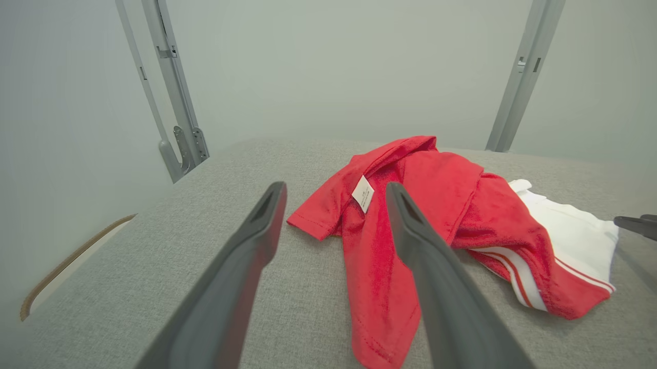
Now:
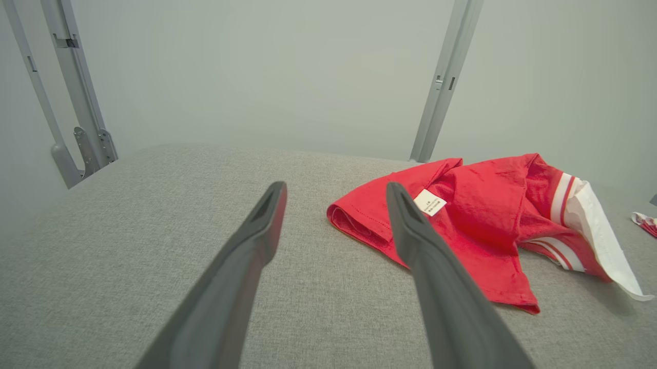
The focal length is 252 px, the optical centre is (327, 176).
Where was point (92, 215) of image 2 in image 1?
[210, 196]
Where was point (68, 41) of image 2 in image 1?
[167, 52]
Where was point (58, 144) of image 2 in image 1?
[163, 141]
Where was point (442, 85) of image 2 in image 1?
[525, 67]
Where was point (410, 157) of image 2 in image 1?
[487, 145]
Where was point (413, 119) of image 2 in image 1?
[491, 106]
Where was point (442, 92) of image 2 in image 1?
[525, 75]
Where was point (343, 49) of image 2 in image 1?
[414, 37]
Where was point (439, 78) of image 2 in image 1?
[522, 59]
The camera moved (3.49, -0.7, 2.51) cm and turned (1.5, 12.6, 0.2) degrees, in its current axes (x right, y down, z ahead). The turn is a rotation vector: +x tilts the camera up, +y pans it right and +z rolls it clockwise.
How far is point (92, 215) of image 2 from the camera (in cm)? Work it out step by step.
Same point in image 1: (210, 196)
Lens distortion: too large to triangulate
Estimated depth ≈ 27.4 cm
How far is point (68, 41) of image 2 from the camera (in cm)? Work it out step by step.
Same point in image 1: (167, 52)
Lens distortion: too large to triangulate
Estimated depth ≈ 62.0 cm
